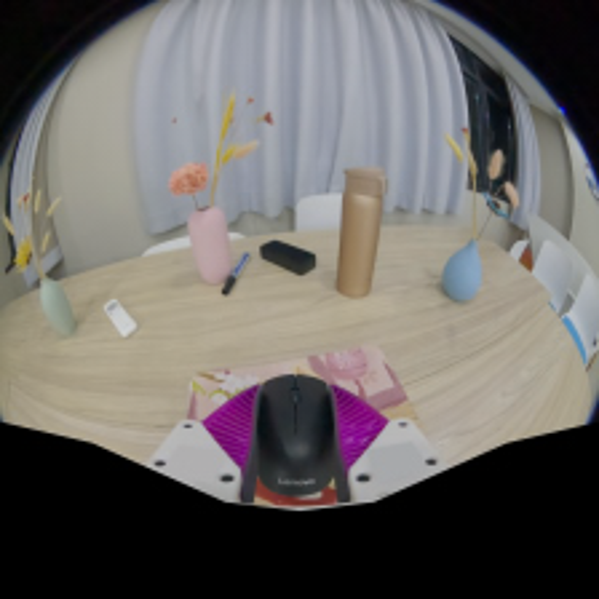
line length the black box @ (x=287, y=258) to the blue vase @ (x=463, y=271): 0.340 metres
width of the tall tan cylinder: 0.057 metres
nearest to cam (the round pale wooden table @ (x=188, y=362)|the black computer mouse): the black computer mouse
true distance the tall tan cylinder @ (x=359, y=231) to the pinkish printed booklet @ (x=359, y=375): 0.202 metres
